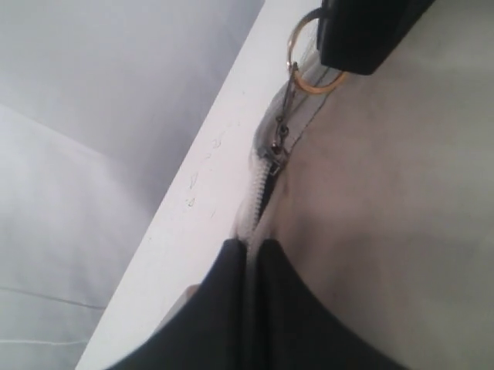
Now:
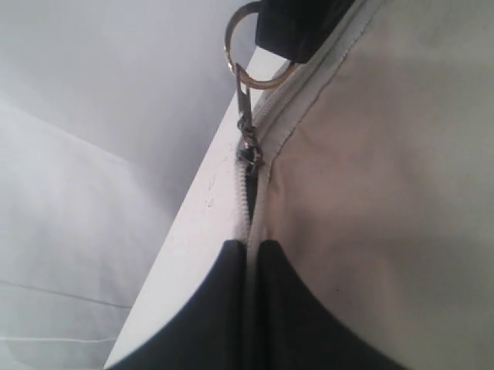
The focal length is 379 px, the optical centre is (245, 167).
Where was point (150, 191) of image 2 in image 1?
[126, 187]
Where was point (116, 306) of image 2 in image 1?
[89, 306]
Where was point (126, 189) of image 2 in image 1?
[100, 184]
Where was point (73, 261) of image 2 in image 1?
[41, 260]
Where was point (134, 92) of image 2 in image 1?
[110, 83]
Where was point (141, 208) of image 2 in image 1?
[117, 205]
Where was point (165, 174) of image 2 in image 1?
[143, 170]
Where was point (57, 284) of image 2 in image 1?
[24, 283]
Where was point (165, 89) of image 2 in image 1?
[144, 80]
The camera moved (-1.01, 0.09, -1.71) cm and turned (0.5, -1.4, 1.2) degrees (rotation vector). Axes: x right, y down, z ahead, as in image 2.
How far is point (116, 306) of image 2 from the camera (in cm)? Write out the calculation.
In image 1: (89, 306)
Lens distortion: small
With the camera's turn undone = (89, 306) rotated by (-0.5, 1.4, -1.2) degrees = (102, 312)
Disparity in x = 102 - 116 = -14 px
Pixels from centre = 102 - 245 = -143 px
Depth = (focal length * move right - pixels from centre * move ahead) / disparity = (379 * (-1.01) - (-143) * (-1.71)) / (-14) = (-382.79 - 244.53) / (-14) = -627.32 / (-14) = 44.8 cm
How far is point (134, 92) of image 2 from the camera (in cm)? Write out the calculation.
In image 1: (110, 83)
Lens distortion: small
With the camera's turn undone = (110, 83) rotated by (-0.5, 1.4, -1.2) degrees = (119, 90)
Disparity in x = 119 - 134 = -15 px
Pixels from centre = 119 - 245 = -126 px
Depth = (focal length * move right - pixels from centre * move ahead) / disparity = (379 * (-1.01) - (-126) * (-1.71)) / (-15) = (-382.79 - 215.46) / (-15) = -598.25 / (-15) = 39.9 cm
